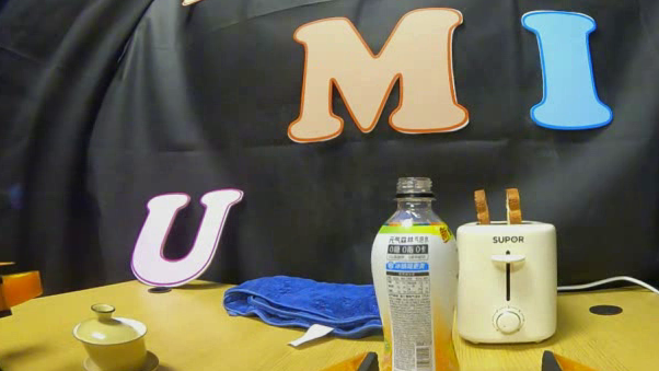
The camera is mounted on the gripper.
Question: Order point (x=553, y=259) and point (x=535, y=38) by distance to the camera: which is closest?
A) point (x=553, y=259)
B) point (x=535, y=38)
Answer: A) point (x=553, y=259)

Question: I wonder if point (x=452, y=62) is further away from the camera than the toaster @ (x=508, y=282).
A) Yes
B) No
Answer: A) Yes

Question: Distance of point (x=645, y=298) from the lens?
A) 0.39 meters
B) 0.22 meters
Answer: A) 0.39 meters

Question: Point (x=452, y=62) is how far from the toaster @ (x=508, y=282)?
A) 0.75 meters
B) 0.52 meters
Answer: B) 0.52 meters

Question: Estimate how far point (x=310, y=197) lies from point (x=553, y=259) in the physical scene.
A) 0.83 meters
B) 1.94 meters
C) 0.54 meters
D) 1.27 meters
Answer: C) 0.54 meters

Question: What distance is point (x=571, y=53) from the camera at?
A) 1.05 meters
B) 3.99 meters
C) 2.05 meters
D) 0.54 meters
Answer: D) 0.54 meters

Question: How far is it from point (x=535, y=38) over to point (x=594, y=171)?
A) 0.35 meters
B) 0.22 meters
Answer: A) 0.35 meters

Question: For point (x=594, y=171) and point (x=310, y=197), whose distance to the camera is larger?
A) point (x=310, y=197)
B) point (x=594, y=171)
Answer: A) point (x=310, y=197)

